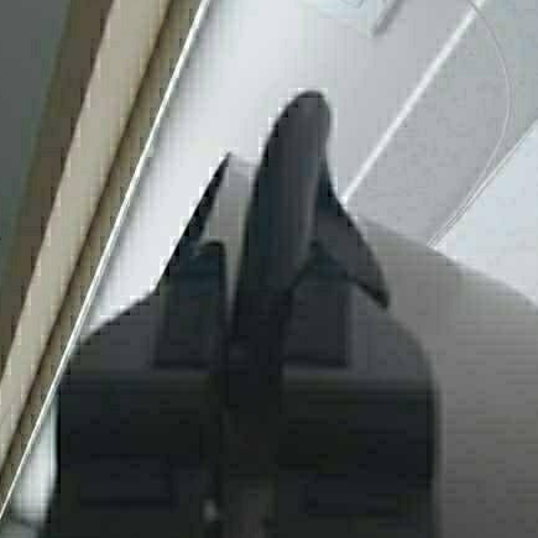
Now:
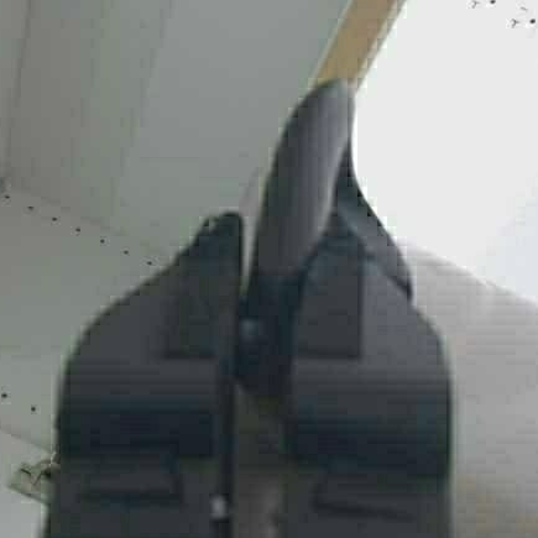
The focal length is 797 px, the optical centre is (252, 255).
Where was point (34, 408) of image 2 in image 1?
out of view
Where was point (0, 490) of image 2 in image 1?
out of view
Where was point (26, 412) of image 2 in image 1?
out of view
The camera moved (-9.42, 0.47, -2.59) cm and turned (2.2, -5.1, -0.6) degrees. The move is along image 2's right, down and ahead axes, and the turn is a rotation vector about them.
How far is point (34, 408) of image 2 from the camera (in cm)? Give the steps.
Same point in image 1: out of view, so can't triangulate
Depth ≈ 87.7 cm
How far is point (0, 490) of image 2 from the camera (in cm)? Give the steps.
Same point in image 1: out of view, so can't triangulate
Depth ≈ 79.7 cm
